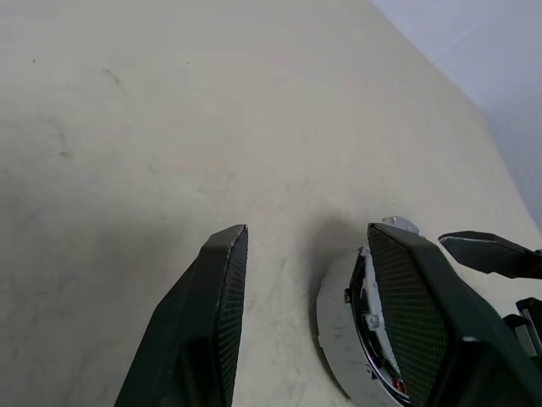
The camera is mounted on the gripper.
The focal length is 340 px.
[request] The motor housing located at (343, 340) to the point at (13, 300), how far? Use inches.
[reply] About 5.0 in, straight-line.
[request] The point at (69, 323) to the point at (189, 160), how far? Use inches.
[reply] About 3.4 in, straight-line.
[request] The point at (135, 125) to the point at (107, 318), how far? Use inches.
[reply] About 3.4 in, straight-line.
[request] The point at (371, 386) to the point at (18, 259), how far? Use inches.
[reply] About 5.7 in, straight-line.
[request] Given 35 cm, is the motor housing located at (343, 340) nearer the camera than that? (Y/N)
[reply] Y
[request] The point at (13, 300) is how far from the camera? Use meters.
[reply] Depth: 0.099 m.
